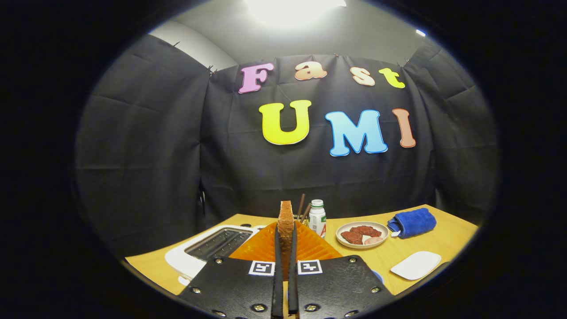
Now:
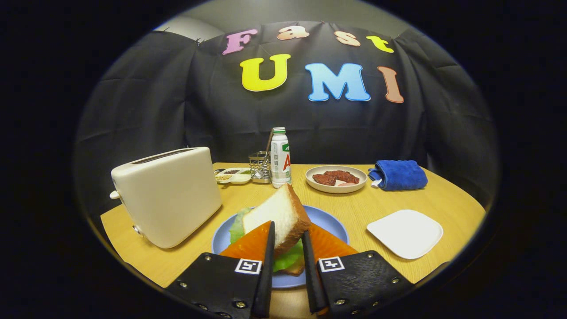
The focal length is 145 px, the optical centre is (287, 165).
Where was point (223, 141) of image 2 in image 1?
[245, 195]
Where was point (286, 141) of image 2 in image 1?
[324, 214]
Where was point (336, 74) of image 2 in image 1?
[356, 124]
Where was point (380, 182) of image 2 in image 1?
[399, 233]
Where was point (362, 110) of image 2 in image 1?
[379, 162]
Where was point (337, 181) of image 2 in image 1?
[364, 237]
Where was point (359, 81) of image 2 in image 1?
[376, 130]
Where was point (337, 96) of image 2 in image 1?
[357, 150]
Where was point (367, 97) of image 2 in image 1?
[385, 148]
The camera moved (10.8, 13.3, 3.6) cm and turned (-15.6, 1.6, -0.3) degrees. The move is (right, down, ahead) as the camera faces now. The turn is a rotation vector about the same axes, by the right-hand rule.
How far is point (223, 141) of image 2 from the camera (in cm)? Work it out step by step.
Match in image 1: (245, 195)
Lens distortion: too large to triangulate
Depth by eye ~ 83.0 cm
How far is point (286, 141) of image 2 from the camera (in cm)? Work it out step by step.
Match in image 1: (324, 214)
Lens distortion: too large to triangulate
Depth by eye ~ 43.1 cm
